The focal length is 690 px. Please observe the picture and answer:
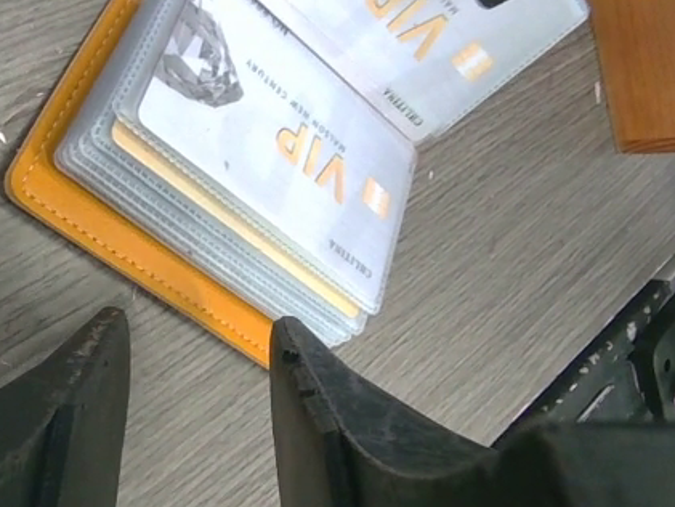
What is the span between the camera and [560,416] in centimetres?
30.8

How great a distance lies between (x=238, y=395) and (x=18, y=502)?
13.5cm

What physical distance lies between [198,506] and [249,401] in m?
0.031

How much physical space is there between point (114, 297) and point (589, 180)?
0.720ft

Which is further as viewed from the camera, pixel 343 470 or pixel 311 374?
pixel 311 374

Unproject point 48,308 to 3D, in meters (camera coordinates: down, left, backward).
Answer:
(0.013, 0.067, -0.153)

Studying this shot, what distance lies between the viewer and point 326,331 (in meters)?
0.187

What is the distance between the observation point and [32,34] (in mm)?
146

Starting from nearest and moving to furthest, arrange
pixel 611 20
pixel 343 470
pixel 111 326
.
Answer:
pixel 343 470
pixel 111 326
pixel 611 20

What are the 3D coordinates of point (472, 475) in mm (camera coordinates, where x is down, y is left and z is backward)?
(13, -8, -44)

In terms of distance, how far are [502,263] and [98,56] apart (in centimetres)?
17.3

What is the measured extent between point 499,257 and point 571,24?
0.094 meters

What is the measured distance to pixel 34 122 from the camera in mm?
147

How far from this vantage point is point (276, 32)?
171mm

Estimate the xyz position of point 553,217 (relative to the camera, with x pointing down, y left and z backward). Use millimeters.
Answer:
(-14, -84, -295)

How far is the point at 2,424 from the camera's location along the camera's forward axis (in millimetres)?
79

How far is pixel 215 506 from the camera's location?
189mm

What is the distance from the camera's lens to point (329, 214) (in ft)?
0.596

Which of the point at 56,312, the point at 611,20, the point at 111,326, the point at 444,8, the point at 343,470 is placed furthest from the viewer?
the point at 611,20

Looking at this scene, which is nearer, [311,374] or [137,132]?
[311,374]

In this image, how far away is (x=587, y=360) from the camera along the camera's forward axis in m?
0.322

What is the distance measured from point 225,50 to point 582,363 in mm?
226

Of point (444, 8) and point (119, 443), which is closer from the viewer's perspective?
point (119, 443)
